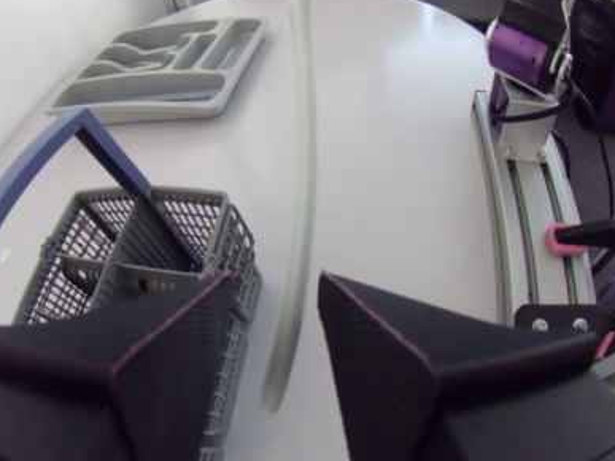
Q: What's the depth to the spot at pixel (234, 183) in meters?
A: 0.403 m
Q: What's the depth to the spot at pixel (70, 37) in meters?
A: 0.694 m
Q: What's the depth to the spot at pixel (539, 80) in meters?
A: 0.254 m
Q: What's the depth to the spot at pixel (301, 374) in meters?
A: 0.279 m
